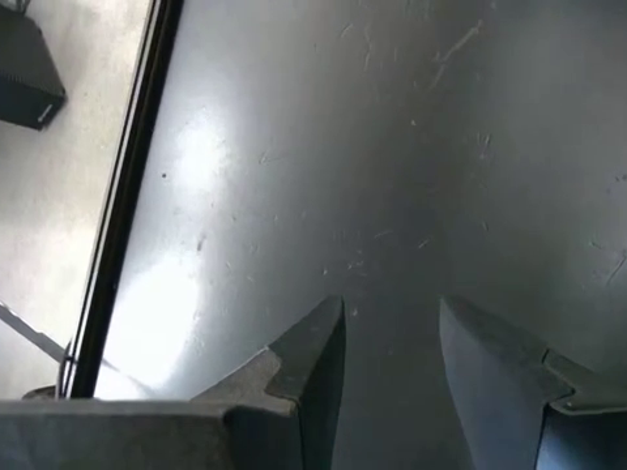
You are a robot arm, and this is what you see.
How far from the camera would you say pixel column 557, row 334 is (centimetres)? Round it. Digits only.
27

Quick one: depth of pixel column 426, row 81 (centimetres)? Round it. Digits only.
34

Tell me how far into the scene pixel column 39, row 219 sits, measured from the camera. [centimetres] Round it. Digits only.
222

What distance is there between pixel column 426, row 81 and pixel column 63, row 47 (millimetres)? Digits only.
2496

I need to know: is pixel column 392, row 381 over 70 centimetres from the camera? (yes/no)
No.

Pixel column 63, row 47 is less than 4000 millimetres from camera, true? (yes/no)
Yes.

